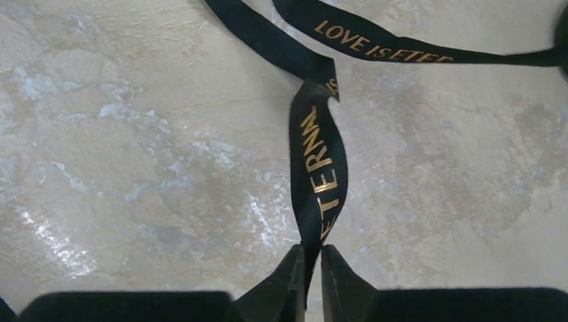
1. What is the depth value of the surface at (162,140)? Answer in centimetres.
26.9 centimetres
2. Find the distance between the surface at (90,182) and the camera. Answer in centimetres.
26.0 centimetres
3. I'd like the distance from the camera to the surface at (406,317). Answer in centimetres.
3.1 centimetres
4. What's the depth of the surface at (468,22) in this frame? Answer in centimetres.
32.1 centimetres
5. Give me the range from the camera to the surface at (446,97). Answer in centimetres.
31.6 centimetres
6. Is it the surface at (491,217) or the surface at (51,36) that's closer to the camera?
The surface at (51,36)
